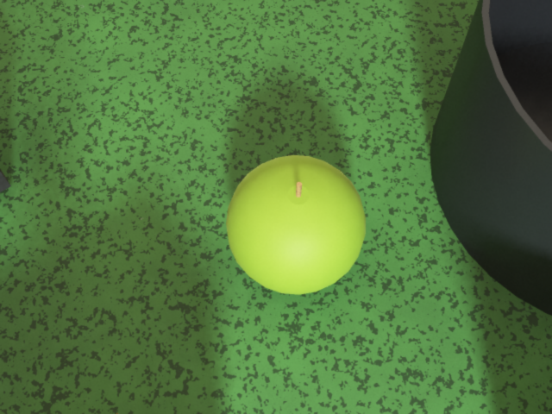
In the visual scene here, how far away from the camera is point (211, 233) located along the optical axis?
1.177 feet

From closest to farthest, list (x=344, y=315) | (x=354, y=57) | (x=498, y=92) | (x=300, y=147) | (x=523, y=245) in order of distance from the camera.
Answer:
(x=498, y=92), (x=523, y=245), (x=344, y=315), (x=300, y=147), (x=354, y=57)

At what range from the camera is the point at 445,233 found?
0.360 m

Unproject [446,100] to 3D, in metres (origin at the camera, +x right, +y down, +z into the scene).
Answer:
(0.092, -0.058, 0.350)

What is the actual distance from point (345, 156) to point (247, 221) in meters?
0.104

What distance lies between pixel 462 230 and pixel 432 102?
93 mm

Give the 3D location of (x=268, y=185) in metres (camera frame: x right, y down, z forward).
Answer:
(-0.003, -0.010, 0.302)

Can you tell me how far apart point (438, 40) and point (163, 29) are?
0.588ft

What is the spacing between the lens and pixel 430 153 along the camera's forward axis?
38.1 centimetres

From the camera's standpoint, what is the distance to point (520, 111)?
25.8cm

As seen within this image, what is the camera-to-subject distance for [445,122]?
345 millimetres

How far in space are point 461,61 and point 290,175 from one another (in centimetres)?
10.2

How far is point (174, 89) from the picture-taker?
0.402 metres

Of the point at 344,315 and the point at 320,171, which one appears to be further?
the point at 344,315

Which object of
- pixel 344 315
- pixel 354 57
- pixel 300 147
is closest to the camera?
pixel 344 315

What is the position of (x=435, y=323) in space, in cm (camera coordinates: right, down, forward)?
(8.3, 6.0, 33.7)

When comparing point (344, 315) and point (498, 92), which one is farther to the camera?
point (344, 315)

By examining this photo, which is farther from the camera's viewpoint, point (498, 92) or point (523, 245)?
point (523, 245)

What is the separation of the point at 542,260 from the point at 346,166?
12.3 cm

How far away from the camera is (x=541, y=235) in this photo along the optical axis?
289 mm

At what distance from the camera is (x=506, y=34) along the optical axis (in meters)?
0.393

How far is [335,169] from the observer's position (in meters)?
0.316

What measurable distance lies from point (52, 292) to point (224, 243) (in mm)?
95
